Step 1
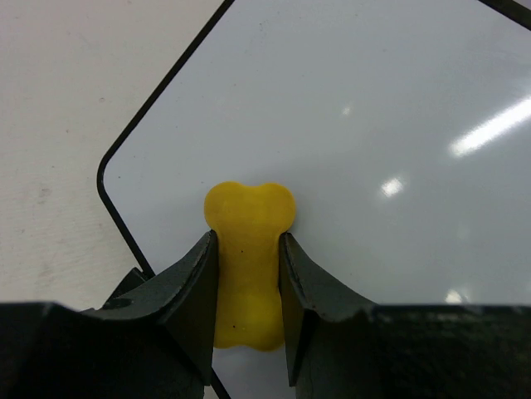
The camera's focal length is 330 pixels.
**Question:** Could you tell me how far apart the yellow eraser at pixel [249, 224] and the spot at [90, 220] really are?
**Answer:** around 13.5 centimeters

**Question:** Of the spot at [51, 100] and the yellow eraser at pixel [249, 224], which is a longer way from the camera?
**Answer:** the spot at [51, 100]

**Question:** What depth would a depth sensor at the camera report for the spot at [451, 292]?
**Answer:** around 13.1 centimeters

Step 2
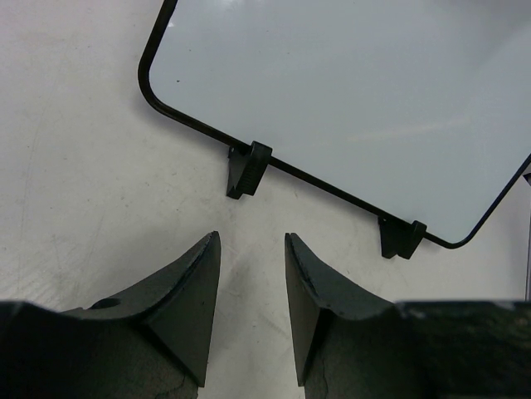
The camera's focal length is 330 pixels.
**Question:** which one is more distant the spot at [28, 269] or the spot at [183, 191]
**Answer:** the spot at [183, 191]

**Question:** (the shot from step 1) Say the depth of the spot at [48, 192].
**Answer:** around 22.1 centimeters

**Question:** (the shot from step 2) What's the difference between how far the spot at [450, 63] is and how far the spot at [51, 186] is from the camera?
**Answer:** around 6.3 centimeters

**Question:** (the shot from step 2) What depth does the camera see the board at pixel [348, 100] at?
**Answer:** around 21.1 centimeters

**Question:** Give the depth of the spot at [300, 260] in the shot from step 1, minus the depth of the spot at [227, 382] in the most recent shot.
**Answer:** -6.2 centimeters

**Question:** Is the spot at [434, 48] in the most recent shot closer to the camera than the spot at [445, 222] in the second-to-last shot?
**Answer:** no

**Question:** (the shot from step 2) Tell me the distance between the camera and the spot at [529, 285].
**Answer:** around 39.7 centimeters

